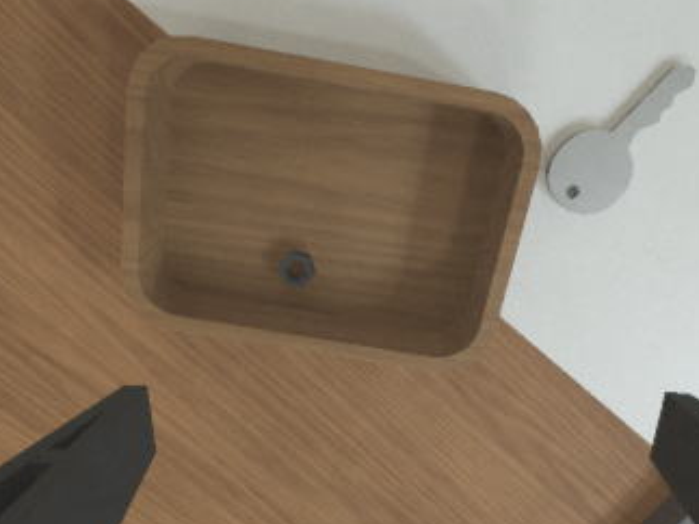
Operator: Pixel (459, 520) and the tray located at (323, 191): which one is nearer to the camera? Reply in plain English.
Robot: That's the tray located at (323, 191).
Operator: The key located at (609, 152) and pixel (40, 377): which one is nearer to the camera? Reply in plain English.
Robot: That's the key located at (609, 152).
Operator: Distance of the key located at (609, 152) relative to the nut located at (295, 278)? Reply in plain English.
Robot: It's about 3.9 inches.
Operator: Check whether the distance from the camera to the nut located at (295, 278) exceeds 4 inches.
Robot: yes
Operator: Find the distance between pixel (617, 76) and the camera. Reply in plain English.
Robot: Depth: 6.1 inches.
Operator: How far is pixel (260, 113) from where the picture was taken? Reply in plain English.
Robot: About 6.2 inches from the camera.
